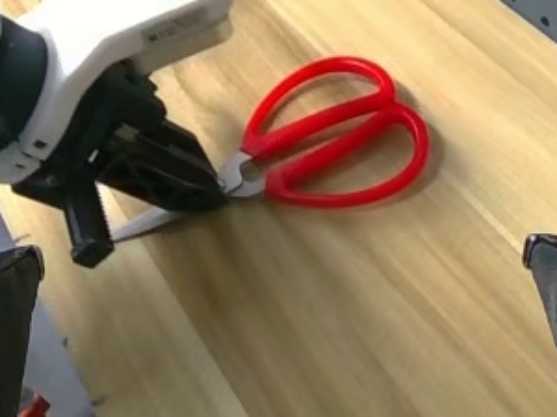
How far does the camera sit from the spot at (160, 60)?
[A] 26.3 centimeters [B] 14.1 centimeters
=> A
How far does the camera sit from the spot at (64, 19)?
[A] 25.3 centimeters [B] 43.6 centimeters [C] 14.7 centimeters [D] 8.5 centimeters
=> A
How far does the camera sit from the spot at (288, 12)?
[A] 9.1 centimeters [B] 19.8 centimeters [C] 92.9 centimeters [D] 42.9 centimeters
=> D
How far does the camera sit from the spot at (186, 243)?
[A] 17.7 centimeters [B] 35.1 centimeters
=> B
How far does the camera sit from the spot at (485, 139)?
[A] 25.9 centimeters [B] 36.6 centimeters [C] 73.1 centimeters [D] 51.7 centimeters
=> B
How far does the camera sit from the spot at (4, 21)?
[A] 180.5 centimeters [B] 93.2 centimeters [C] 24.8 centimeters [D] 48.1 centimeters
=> C
